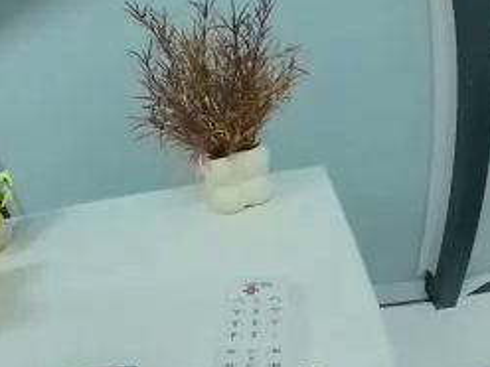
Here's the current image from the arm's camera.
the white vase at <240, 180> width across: 8.9 centimetres
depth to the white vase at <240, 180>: 37.9 centimetres
